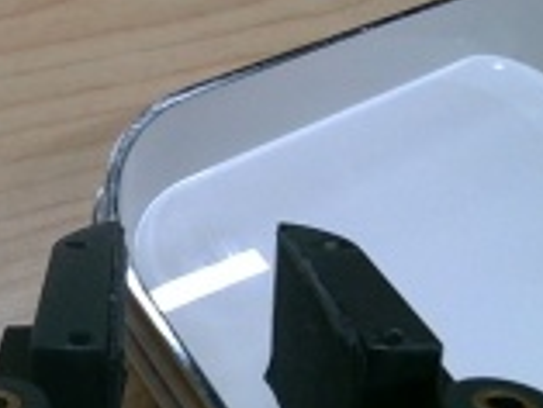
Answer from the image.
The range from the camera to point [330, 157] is 17.1 cm.
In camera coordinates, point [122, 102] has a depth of 17.0 cm.
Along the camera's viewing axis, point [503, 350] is 16.7 cm out.
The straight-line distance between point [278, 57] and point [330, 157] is 3.0 cm.
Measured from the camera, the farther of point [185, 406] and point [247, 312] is point [247, 312].
